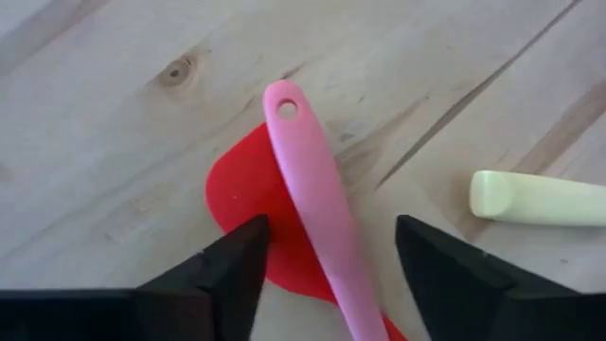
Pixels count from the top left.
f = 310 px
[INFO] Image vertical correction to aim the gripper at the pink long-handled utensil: up
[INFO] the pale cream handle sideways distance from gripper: 7.7 cm right
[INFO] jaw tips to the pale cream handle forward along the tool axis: 0.7 cm
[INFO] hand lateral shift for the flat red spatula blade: 3.1 cm left
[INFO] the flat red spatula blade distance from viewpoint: 10.1 cm
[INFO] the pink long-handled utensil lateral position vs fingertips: 0.8 cm left
